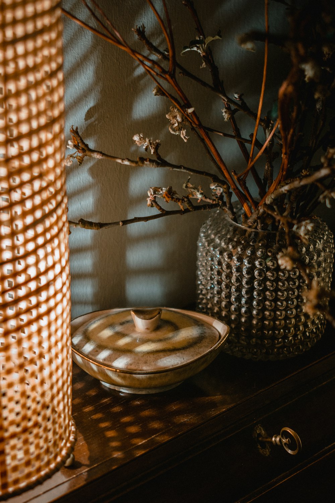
(1) The point at (x=7, y=47) closer than the bowl foot? Yes or no?
Solution: Yes
(2) Tell me how far into the scene the bare twig located at (x=139, y=219) sits, measured from the camera. Measure in m.
Solution: 0.780 metres
(3) What is the distance between the camera and the glazed ceramic bowl located at (x=145, y=347), in m?
Solution: 0.764 metres
(4) So is the branch located at (x=131, y=162) further from the camera than 1 metre, would you say? Yes or no?
Solution: No
(5) camera to the glass vase rim distance pls
Measure in m.
Solution: 0.805 metres
(6) Find the depth of the point at (x=159, y=330). Measure in m.
Solution: 0.792 metres
(7) Work out how far the point at (x=197, y=423) is from the camera's viewpoint. Measure in m.
Solution: 0.740 metres
(8) What distance separates the point at (x=112, y=358) from the camera, in m?
Solution: 0.750 metres
